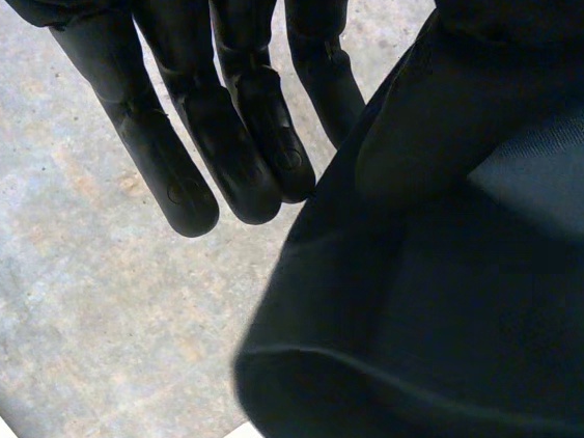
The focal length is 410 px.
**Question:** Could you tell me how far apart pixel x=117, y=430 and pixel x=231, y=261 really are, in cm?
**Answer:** About 30.4 centimetres

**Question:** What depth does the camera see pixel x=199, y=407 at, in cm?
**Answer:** About 62.5 centimetres

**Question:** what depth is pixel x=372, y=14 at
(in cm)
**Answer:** About 65.0 centimetres

